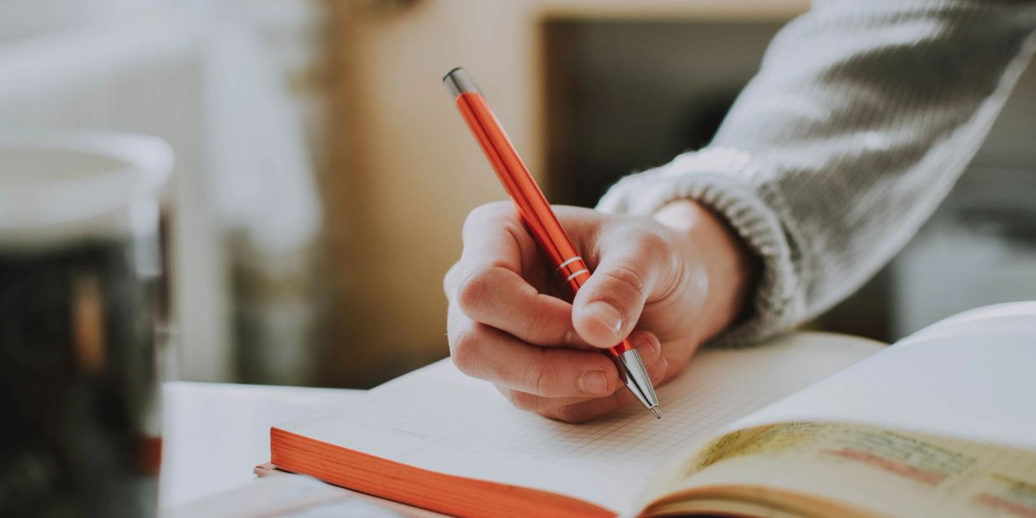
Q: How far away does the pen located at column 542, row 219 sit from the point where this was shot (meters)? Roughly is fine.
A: 0.48 m
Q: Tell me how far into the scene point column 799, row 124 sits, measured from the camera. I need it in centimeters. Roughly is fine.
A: 61 cm
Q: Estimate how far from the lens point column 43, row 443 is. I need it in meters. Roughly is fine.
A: 0.29 m
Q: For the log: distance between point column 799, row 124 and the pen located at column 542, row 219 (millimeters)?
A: 169 mm
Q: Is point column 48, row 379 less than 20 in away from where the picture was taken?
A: Yes
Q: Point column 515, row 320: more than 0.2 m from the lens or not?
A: Yes
